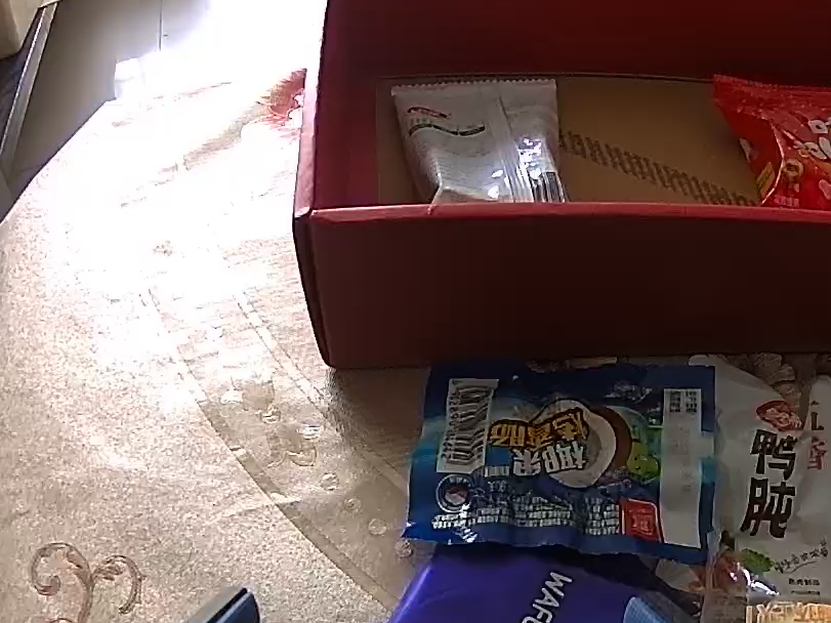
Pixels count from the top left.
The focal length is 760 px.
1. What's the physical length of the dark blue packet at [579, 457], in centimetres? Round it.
approx. 9 centimetres
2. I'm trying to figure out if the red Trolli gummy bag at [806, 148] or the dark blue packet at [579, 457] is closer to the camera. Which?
the dark blue packet
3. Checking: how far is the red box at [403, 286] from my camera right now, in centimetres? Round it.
approx. 21 centimetres
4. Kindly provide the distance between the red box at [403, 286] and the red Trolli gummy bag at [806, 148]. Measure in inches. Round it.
approx. 8 inches
